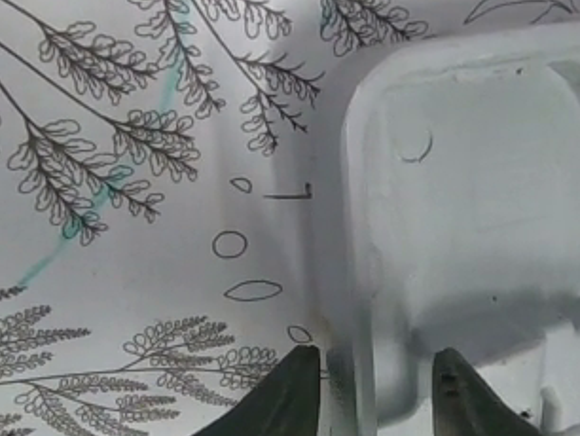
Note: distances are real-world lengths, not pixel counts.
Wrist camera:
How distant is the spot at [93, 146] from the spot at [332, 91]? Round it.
0.04 m
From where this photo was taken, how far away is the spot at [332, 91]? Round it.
0.13 m
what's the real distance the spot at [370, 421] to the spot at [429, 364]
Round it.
0.02 m
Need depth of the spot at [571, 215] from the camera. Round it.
0.16 m
